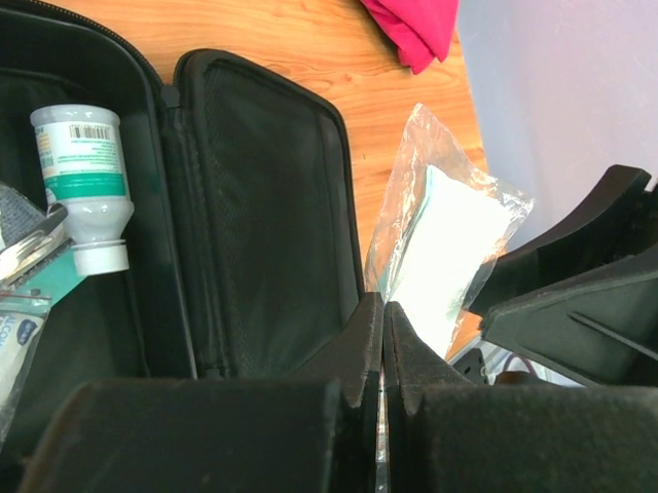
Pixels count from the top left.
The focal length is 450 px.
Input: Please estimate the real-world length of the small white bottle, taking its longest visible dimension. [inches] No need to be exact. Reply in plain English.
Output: The length of the small white bottle is about 4 inches.
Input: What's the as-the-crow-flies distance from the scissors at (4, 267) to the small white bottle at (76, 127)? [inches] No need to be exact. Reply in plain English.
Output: A string stretched from the scissors at (4, 267) to the small white bottle at (76, 127) would measure 3 inches.
